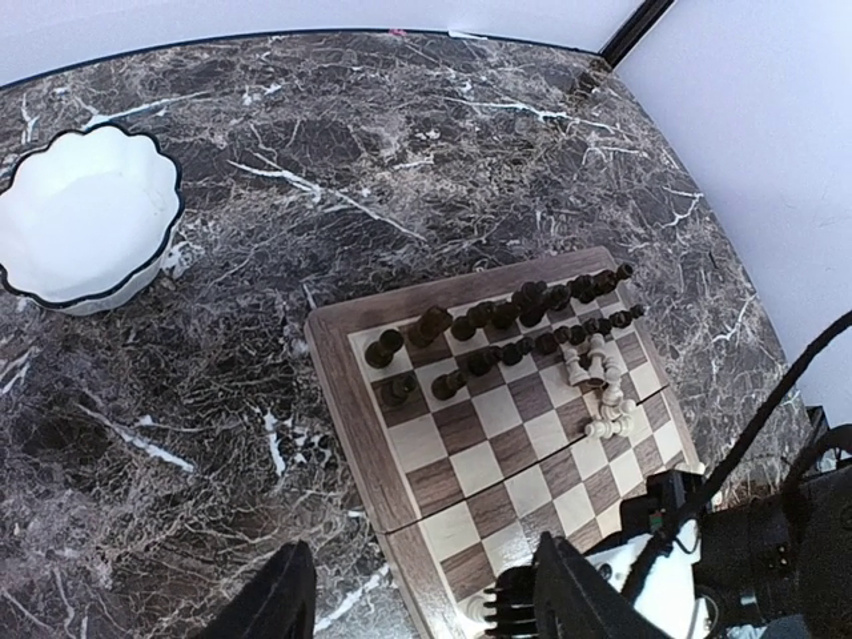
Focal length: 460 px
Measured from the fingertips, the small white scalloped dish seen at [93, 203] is 322 millimetres away.
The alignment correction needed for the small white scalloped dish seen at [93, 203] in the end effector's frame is 234 millimetres to the left and 57 millimetres up.
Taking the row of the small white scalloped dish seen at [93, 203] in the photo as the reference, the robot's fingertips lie below it.
